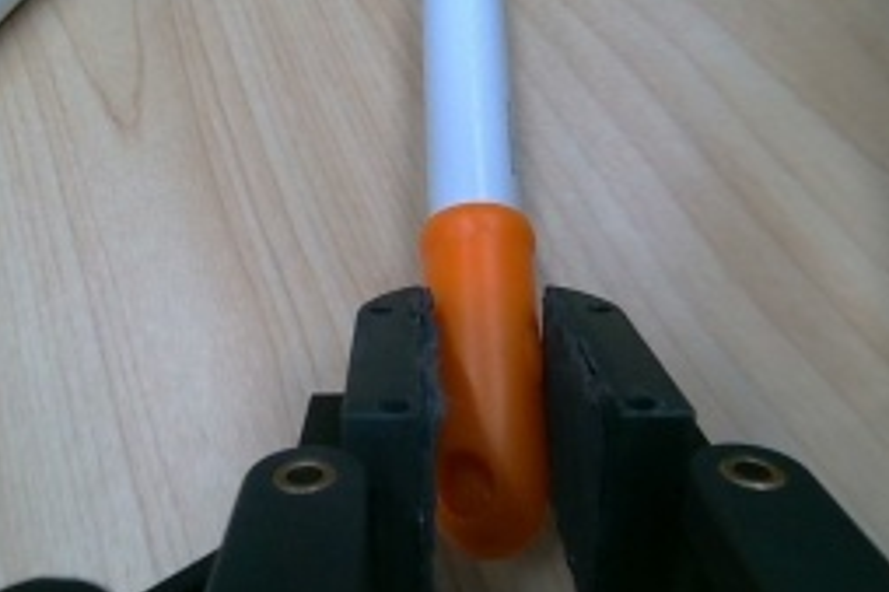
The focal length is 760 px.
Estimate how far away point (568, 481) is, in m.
0.079
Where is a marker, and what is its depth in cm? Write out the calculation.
Pixel: (477, 229)
Edge pixels: (430, 219), (520, 213)
Size in the image = sqrt((520 - 430)^2 + (219 - 213)^2) = 90 px
Actual size ≈ 1.1 cm
Distance from the camera = focal length * actual size / size in the image = 760 * 1.1 / 90 = 9.3 cm
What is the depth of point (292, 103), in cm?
13.9
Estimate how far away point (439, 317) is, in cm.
9.2
